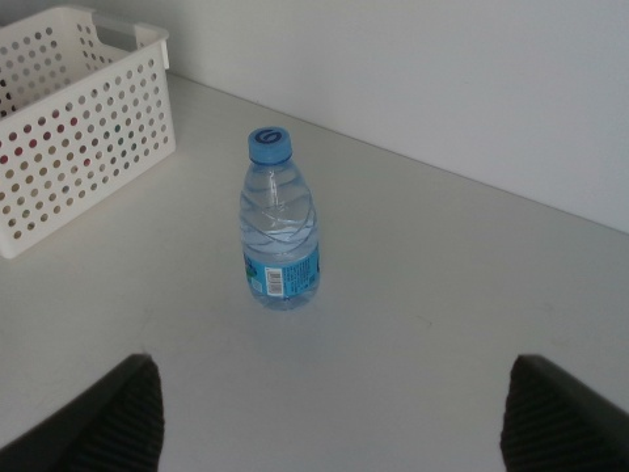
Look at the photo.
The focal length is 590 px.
closer one? the dustbin near x=30, y=131 / the bottle near x=279, y=227 -> The bottle is in front.
closer one? the surface at x=91, y=83 / the surface at x=113, y=393 -> The surface at x=113, y=393 is in front.
closer one? the surface at x=300, y=266 / the surface at x=106, y=45 -> The surface at x=300, y=266 is in front.
